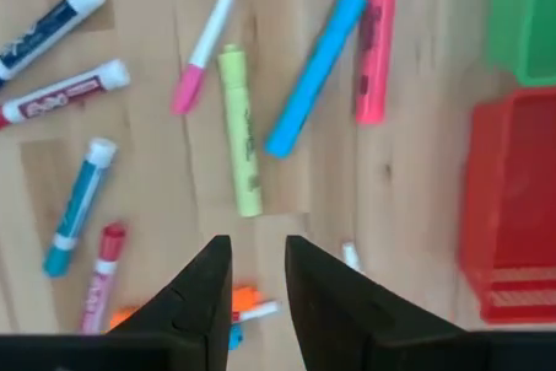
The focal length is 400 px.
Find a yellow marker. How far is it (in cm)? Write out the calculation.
Location: (239, 130)
Edge pixels: (230, 44), (249, 217)
Size in the image = sqrt((249 - 230)**2 + (217 - 44)**2) = 174 px
Actual size ~ 12.1 cm
Distance from the camera = focal length * actual size / size in the image = 400 * 12.1 / 174 = 27.8 cm
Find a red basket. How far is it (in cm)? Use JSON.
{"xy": [544, 208], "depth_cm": 29.5}
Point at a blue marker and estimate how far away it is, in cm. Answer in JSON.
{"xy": [316, 70], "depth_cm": 26.5}
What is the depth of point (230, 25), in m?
0.275
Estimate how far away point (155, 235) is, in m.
0.320
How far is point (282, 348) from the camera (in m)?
0.341
